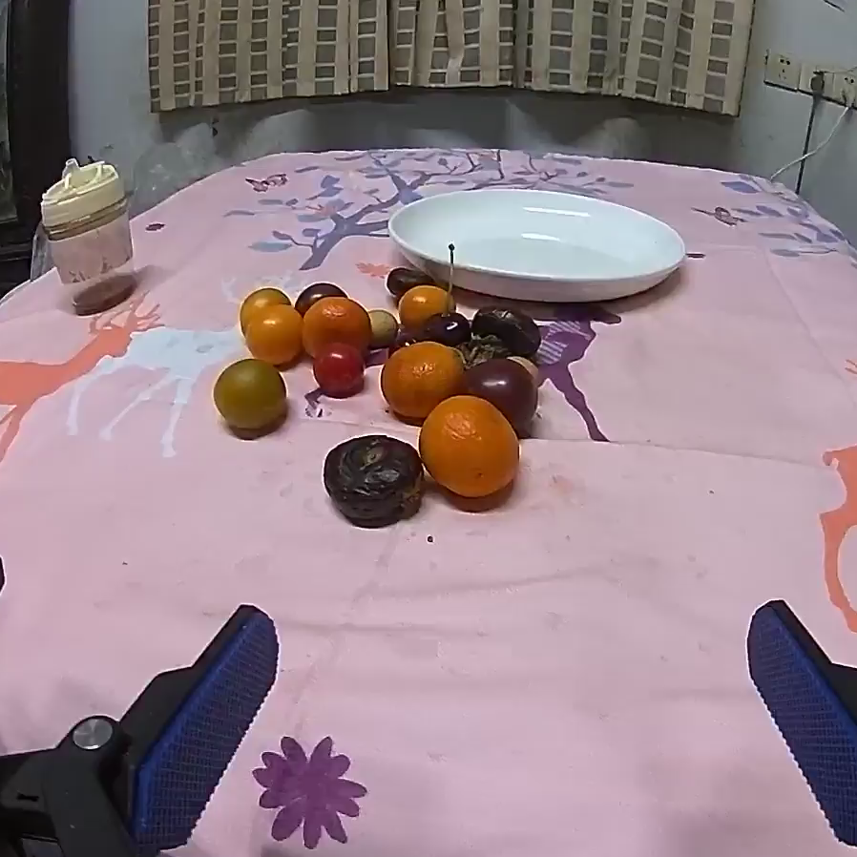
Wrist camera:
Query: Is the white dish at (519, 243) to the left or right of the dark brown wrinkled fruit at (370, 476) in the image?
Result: right
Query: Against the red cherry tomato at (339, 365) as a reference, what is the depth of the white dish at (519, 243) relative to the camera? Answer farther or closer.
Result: farther
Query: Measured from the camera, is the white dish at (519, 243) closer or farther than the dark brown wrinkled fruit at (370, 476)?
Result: farther
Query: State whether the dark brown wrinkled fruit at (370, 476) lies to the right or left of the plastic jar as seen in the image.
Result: right
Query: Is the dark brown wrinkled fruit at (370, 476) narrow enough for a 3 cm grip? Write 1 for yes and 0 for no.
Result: 0
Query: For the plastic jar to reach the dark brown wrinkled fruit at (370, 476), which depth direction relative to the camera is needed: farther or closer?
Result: closer
